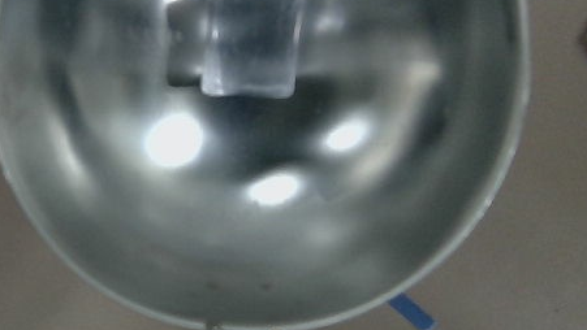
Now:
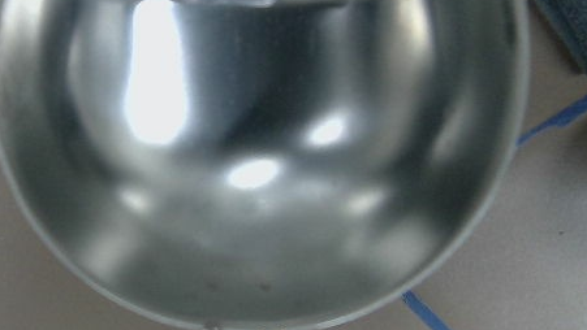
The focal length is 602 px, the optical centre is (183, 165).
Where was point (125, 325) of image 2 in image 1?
out of view
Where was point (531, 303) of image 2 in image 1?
out of view
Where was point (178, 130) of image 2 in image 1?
moved
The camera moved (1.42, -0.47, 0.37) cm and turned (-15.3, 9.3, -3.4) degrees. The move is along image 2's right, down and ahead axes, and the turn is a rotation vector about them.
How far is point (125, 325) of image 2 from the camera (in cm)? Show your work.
Same point in image 1: out of view, so can't triangulate
Depth by eye ≈ 41.8 cm
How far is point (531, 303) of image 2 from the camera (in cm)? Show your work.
Same point in image 1: out of view, so can't triangulate
Depth by eye ≈ 41.4 cm
